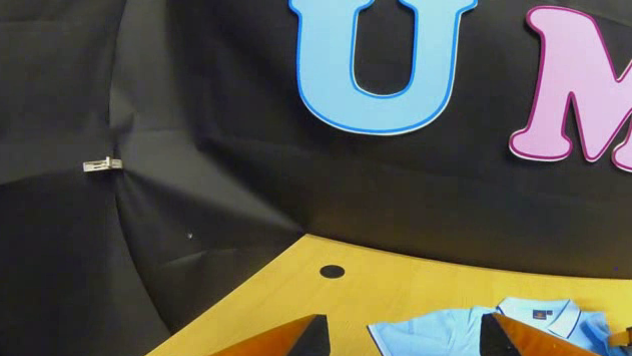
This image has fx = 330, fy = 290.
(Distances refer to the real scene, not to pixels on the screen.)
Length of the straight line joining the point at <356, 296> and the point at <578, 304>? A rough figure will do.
Around 46 cm.
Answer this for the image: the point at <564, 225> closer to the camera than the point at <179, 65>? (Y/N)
Y.
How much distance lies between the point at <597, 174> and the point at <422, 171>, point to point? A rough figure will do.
Around 34 cm.
